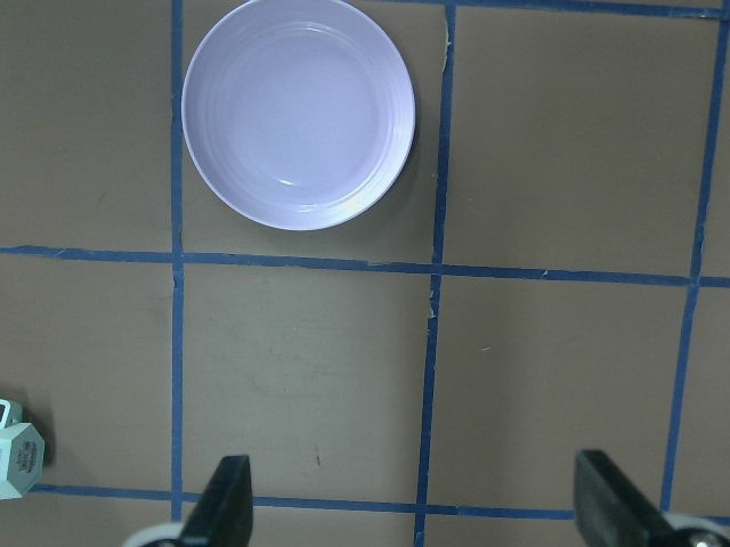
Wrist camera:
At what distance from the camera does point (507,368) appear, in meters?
It's about 0.51 m away.
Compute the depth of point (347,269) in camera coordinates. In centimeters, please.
50 cm, roughly.
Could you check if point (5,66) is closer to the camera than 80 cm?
yes
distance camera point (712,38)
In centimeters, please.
Depth: 47 cm.
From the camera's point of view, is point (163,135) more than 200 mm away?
yes
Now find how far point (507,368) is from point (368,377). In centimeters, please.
It comes to 13 cm.
